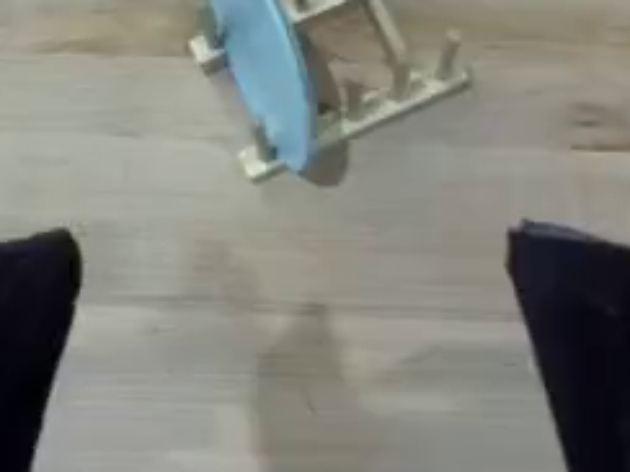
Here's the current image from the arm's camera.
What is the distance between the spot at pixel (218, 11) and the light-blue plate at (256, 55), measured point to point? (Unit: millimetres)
Just about 44 mm.
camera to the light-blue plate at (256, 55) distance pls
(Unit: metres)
It's about 0.453 m away.
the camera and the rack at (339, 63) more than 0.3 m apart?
yes
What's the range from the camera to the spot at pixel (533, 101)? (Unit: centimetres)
Roughly 50.2 cm from the viewpoint.
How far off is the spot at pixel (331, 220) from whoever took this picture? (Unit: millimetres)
The camera is 493 mm from the spot at pixel (331, 220).
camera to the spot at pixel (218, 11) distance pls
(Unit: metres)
0.479 m or so.
